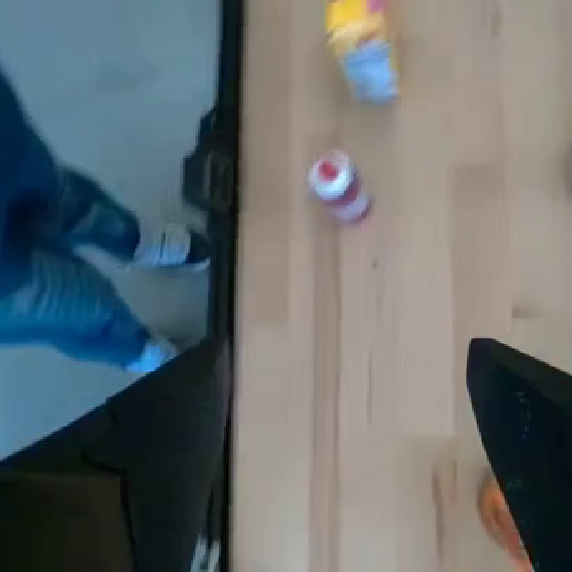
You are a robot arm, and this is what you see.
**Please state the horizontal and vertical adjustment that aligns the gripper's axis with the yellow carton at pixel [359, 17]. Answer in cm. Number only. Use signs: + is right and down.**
(+2.7, -8.8)

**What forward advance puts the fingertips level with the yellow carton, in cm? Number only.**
31.0

